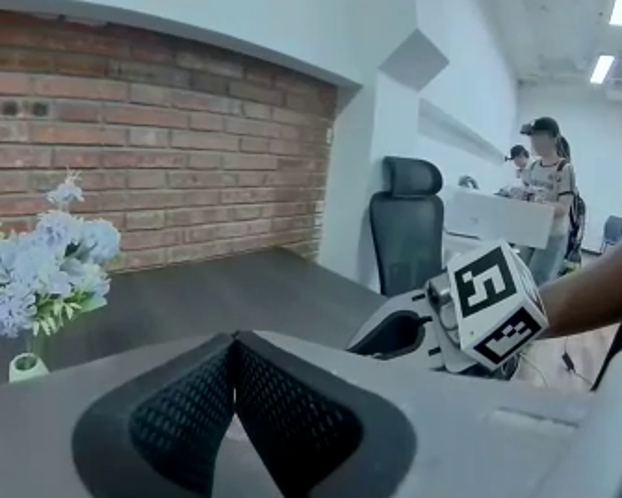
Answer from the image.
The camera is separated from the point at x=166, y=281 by 71 centimeters.
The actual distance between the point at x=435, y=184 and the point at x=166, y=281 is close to 115 centimeters.
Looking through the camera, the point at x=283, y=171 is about 102 centimeters away.
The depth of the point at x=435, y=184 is 124 centimeters.
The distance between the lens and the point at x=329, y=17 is 78 centimeters.
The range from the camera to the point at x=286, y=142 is 99 centimeters.
